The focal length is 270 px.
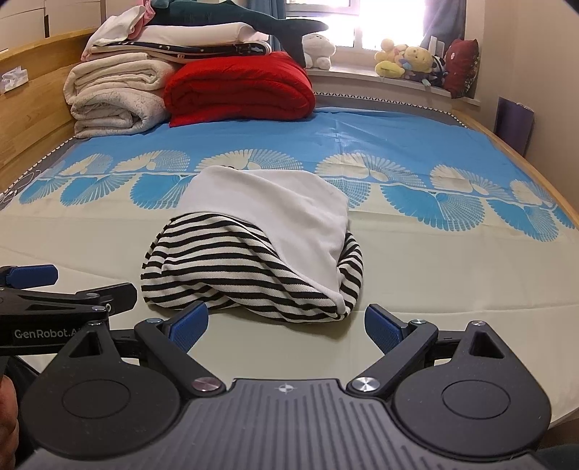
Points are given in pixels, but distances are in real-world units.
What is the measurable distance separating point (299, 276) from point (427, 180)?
0.501m

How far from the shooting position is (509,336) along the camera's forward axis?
0.918ft

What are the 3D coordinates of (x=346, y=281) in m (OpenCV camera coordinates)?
(0.073, 0.050, 0.332)

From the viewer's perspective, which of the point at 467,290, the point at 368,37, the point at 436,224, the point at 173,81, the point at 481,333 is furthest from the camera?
the point at 368,37

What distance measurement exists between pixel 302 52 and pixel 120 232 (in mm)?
989

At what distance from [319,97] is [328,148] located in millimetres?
645

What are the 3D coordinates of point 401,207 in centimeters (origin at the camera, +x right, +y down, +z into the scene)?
(23.4, -7.2, 52.2)

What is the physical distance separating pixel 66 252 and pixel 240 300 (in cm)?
40.9

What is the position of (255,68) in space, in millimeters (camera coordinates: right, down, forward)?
(-116, -607, 799)

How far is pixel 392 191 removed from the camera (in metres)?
0.566

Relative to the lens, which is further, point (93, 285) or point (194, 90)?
point (194, 90)

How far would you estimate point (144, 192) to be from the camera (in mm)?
570

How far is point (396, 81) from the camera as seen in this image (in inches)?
46.40

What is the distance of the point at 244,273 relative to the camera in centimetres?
31.8

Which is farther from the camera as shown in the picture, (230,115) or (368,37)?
(368,37)

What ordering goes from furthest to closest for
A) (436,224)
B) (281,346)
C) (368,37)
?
(368,37), (436,224), (281,346)

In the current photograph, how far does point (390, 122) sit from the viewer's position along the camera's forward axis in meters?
0.954

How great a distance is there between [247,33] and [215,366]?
1126 millimetres

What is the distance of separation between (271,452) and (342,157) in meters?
0.722

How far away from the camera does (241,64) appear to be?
803mm

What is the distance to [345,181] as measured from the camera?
1.965 feet

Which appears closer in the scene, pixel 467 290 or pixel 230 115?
pixel 467 290

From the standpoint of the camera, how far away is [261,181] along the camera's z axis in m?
0.406
